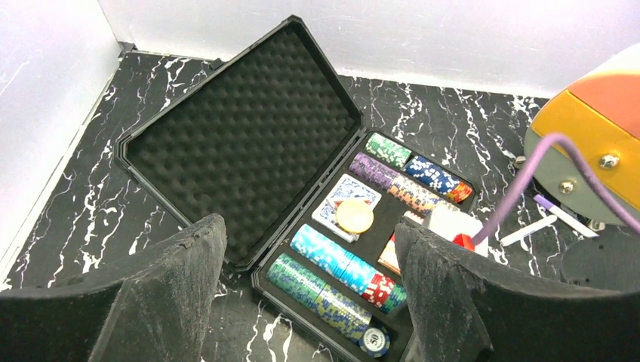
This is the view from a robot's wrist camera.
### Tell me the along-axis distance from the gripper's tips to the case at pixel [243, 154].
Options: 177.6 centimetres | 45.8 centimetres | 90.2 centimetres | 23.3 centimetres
23.3 centimetres

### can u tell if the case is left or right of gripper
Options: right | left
left

